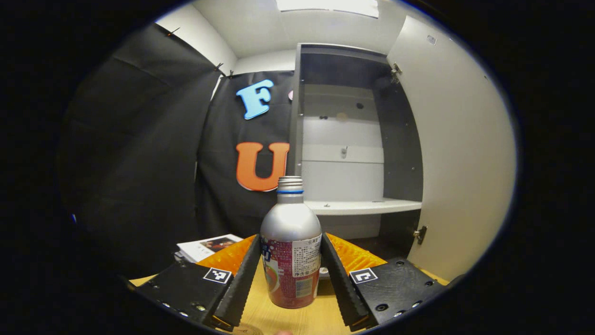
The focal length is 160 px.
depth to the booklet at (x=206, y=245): 15 inches.
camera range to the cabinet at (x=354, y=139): 24 inches.
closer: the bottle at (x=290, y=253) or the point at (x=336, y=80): The bottle at (x=290, y=253).
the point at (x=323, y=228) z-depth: 20 inches.
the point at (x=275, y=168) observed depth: 30 inches.
